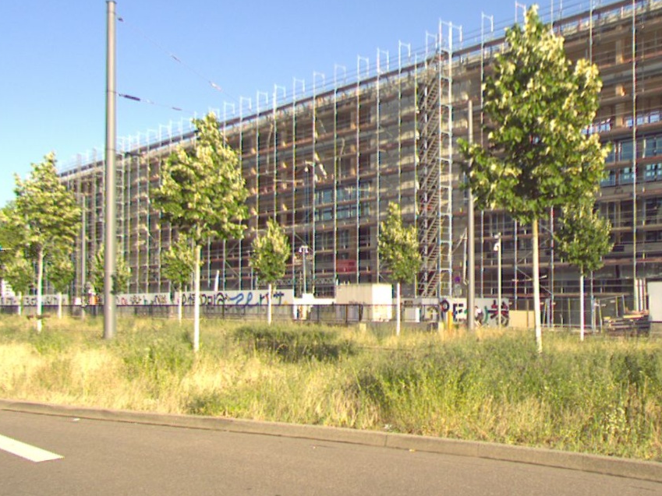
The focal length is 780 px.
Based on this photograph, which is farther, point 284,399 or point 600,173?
point 600,173

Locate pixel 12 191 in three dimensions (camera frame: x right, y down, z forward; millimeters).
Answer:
(-9836, -1695, 26007)

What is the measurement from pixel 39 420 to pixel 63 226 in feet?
60.0

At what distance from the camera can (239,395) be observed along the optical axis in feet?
30.6

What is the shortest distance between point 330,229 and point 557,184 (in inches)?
2413

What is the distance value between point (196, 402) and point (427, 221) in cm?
5184

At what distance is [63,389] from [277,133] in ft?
220

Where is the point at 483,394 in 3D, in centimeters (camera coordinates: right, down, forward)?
(168, 157, 837)

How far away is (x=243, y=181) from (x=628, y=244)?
118 ft

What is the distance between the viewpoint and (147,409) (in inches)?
390

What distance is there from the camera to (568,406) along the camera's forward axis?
8.13 metres

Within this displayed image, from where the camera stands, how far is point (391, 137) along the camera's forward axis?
66267 mm

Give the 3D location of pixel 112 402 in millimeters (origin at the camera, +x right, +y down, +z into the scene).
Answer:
(-2764, 1952, 10349)

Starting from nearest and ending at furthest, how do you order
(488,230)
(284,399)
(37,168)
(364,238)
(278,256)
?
(284,399)
(37,168)
(278,256)
(488,230)
(364,238)

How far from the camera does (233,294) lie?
7109 cm

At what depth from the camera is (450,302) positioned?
5396 centimetres

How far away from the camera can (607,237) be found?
89.1 feet

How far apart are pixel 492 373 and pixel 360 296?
50389 millimetres

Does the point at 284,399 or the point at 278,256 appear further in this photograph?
the point at 278,256

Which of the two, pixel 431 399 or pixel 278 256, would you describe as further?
pixel 278 256

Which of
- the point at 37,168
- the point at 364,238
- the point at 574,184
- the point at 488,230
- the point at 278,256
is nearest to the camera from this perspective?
the point at 574,184

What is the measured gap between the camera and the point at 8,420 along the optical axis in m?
9.99

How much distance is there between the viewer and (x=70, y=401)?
34.9ft
